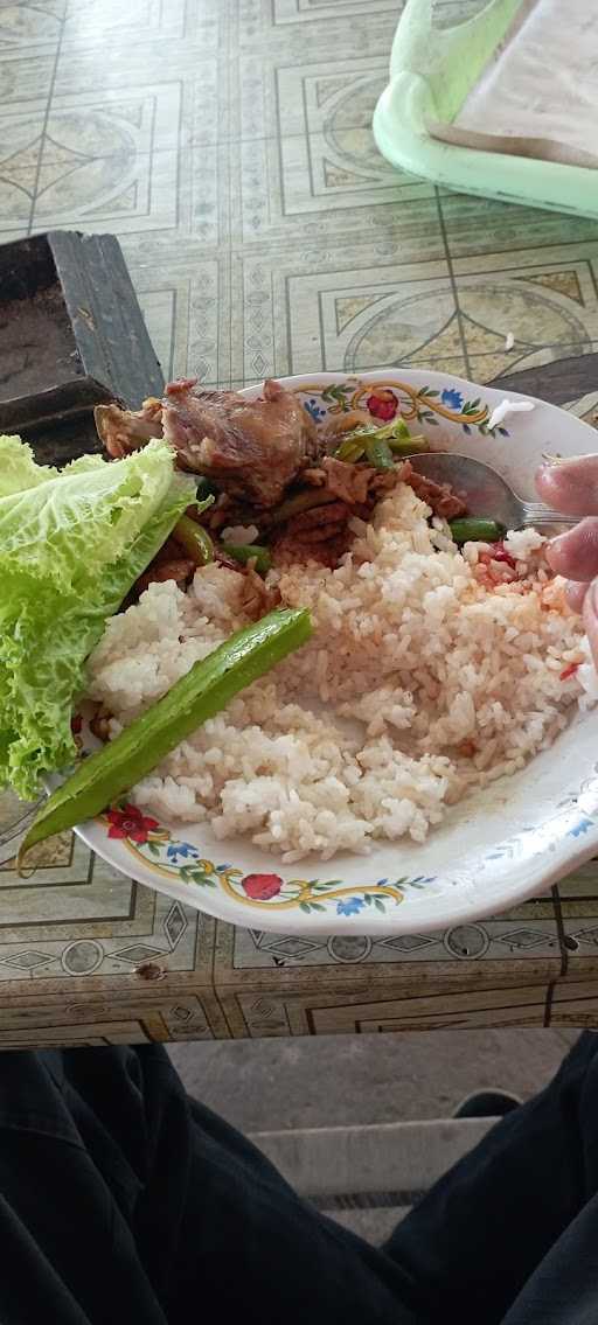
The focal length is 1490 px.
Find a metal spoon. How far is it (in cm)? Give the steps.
Position in the image: (486, 490)
Opposite edges: (410, 457), (569, 527)
Apparent size = sqrt((569 - 410)**2 + (527 - 457)**2) = 174 px
Actual size ~ 6.8 cm
Depth = focal length * actual size / apparent size = 1490 * 6.8 / 174 = 58.2 cm
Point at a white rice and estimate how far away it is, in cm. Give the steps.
Position in the image: (354, 688)
Opposite edges: (116, 732), (581, 636)
Apparent size = sqrt((581 - 116)**2 + (732 - 636)**2) = 475 px
Actual size ~ 16.9 cm
Depth = focal length * actual size / apparent size = 1490 * 16.9 / 475 = 53.0 cm
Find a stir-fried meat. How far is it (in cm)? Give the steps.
Position in the image: (241, 439)
Opposite edges: (162, 412), (314, 458)
Apparent size = sqrt((314 - 162)**2 + (458 - 412)**2) = 159 px
Actual size ~ 6.1 cm
Depth = focal length * actual size / apparent size = 1490 * 6.1 / 159 = 57.2 cm
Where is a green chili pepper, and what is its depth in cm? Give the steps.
Position in the image: (168, 723)
Opposite edges: (18, 860), (306, 611)
Apparent size = sqrt((306 - 18)**2 + (860 - 611)**2) = 381 px
Actual size ~ 12.9 cm
Depth = focal length * actual size / apparent size = 1490 * 12.9 / 381 = 50.4 cm
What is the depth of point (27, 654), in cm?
49.8
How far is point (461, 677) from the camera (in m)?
0.528
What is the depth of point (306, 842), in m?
0.478
